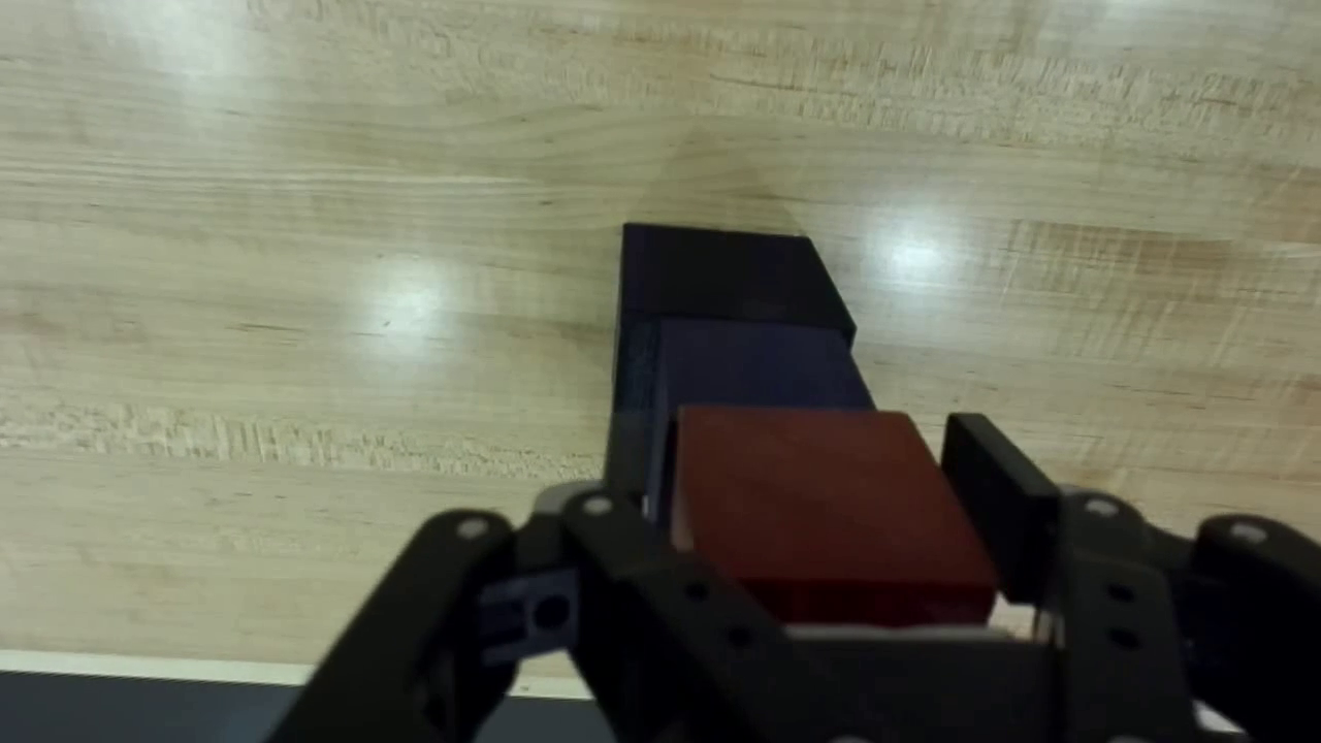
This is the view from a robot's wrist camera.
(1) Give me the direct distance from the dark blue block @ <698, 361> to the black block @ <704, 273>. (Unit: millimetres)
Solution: 51
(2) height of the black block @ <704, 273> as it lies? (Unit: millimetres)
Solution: 64
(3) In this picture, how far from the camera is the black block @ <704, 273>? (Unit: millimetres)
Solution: 231
